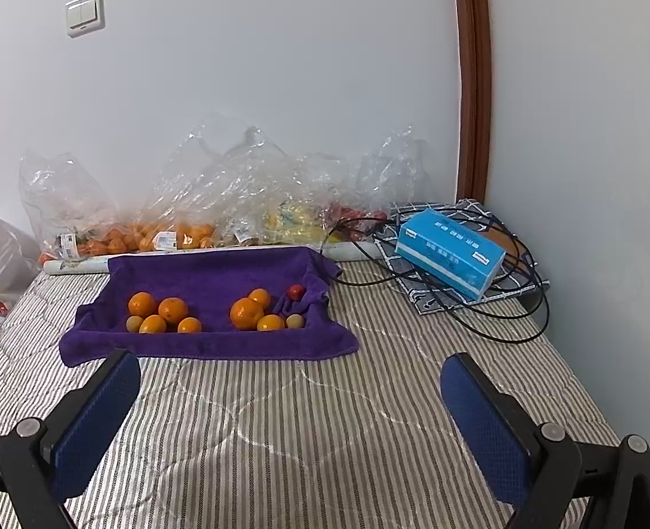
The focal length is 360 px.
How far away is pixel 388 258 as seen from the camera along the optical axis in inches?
22.48

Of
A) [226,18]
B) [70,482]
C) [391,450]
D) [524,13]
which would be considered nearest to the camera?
[70,482]

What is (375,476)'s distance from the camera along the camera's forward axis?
0.291 meters

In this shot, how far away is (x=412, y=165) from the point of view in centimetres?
72.9

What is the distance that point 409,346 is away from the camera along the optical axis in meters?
0.438

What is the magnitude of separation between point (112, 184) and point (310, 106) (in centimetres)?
45.6

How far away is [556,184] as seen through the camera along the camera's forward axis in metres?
0.487

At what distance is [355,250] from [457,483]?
0.409m

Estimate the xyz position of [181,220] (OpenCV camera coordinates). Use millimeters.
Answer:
(-281, -86, 657)

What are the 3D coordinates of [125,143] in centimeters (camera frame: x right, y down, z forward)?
(-41.1, -25.0, 62.3)

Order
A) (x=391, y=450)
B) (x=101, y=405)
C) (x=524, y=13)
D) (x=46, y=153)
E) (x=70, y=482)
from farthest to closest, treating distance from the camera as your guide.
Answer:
1. (x=46, y=153)
2. (x=524, y=13)
3. (x=391, y=450)
4. (x=101, y=405)
5. (x=70, y=482)

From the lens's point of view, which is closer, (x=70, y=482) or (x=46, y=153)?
(x=70, y=482)

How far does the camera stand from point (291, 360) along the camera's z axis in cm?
42.4

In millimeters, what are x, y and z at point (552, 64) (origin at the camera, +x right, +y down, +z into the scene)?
(380, -314, 422)

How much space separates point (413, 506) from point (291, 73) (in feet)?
2.293

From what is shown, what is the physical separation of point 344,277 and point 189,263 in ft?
0.859

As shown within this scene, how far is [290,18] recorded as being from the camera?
21.91 inches

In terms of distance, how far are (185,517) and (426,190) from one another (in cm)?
75.8

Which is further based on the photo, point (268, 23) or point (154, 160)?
point (154, 160)

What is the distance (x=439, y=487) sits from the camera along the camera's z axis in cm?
27.4

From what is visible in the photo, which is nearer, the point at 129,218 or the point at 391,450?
the point at 391,450

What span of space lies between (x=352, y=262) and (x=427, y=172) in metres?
0.314

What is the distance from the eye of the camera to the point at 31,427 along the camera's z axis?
0.192ft
